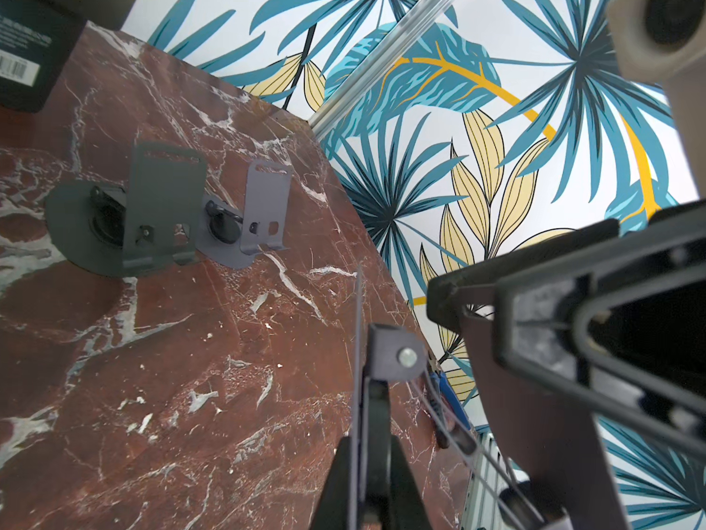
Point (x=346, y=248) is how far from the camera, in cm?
about 55.9 cm

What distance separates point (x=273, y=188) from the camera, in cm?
about 32.2 cm

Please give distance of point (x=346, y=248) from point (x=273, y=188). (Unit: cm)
about 25.0 cm

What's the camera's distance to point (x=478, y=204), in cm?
about 60.5 cm

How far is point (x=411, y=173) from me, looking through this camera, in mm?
about 666 mm

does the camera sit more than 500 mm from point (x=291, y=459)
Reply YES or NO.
NO

